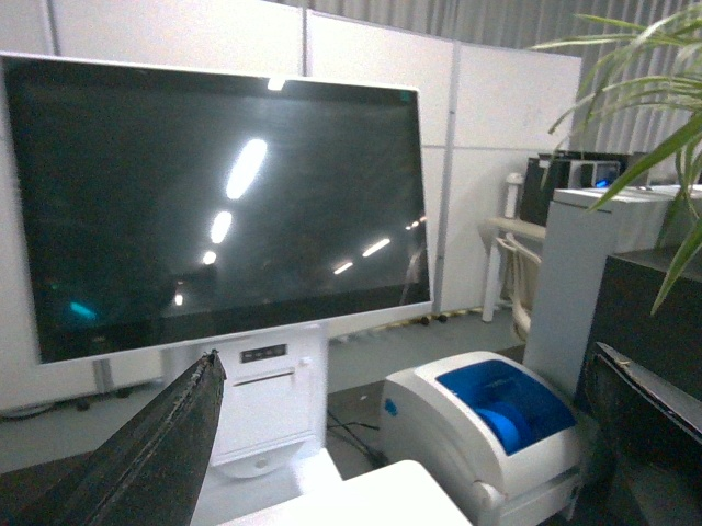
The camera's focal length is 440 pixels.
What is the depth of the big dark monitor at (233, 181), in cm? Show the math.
Actual size ~ 34.0 cm
Endpoints: (20, 210), (420, 157)
Size in pixels = sqrt((420 - 20)**2 + (210 - 157)**2) = 403 px
Distance from the camera = focal length * actual size / size in pixels = 440 * 34.0 / 403 = 37.1 cm
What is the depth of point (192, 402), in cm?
8.3
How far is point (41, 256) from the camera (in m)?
0.300
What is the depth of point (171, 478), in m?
0.077
